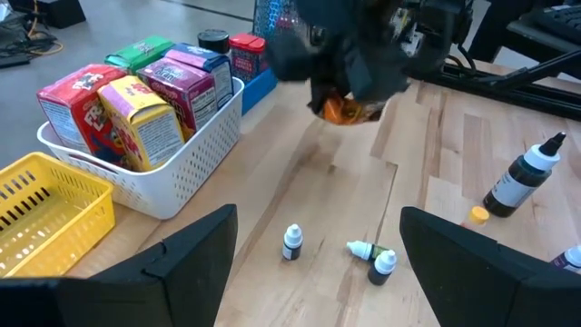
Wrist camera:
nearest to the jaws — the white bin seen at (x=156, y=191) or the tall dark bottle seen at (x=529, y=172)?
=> The white bin
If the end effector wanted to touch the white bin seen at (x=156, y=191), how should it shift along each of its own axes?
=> Left: 0.147 m; down: 0.068 m; forward: 0.169 m
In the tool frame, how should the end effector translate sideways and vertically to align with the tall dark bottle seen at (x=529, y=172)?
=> Right: 0.240 m; down: 0.056 m
